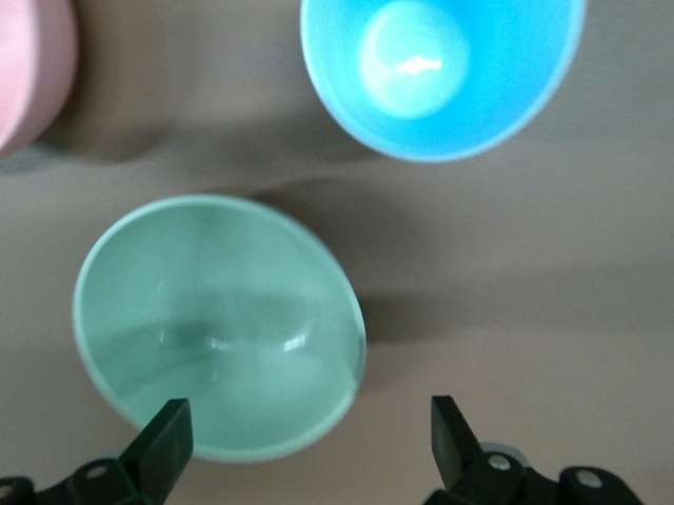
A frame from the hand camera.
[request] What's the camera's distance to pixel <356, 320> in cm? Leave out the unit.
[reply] 19.4
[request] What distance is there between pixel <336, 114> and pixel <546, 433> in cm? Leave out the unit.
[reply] 22.8
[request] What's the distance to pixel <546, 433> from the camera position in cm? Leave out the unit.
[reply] 24.6
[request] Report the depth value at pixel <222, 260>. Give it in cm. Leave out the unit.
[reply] 21.7
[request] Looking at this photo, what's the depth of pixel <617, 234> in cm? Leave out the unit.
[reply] 20.4
